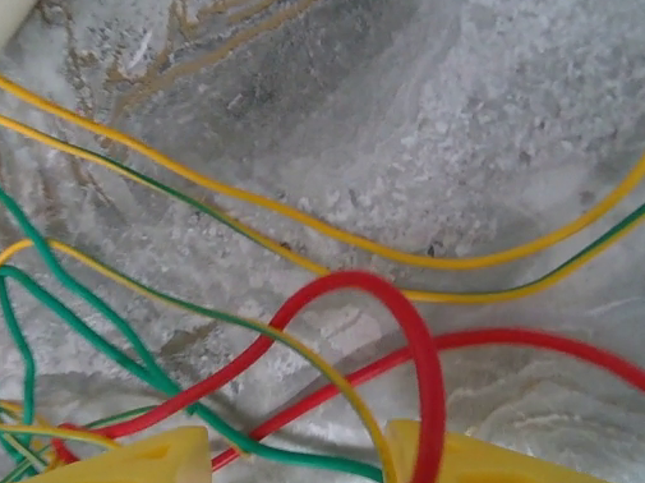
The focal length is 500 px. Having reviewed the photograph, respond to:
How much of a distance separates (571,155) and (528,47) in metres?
0.019

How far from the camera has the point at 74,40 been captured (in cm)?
11.5

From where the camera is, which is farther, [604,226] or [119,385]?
[119,385]

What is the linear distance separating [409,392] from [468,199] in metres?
0.041

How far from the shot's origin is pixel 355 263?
0.332 ft

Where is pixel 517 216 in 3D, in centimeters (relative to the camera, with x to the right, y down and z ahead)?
(3.4, -0.4, 8.9)

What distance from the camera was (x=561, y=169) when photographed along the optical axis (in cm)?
8.5

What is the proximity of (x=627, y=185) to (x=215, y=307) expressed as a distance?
0.278 feet

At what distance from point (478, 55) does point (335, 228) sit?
0.131 feet

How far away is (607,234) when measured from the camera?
0.276ft

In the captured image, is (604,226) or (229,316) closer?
(604,226)

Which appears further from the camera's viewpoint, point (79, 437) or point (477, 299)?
point (79, 437)

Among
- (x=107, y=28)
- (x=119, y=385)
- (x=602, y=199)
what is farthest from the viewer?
(x=119, y=385)

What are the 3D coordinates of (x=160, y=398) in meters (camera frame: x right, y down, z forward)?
(-0.043, 0.042, 0.129)

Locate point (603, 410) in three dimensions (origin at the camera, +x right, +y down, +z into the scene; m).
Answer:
(0.050, 0.030, 0.090)

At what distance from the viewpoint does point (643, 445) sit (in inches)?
3.50

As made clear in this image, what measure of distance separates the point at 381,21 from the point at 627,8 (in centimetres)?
3.7

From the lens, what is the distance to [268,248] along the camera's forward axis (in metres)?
0.106

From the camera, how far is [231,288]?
113mm

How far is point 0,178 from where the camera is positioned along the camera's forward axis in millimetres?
134

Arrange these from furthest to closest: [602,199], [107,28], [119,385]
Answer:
[119,385] > [107,28] > [602,199]

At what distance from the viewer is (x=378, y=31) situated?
0.090 metres

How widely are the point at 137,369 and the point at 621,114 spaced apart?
4.51 inches
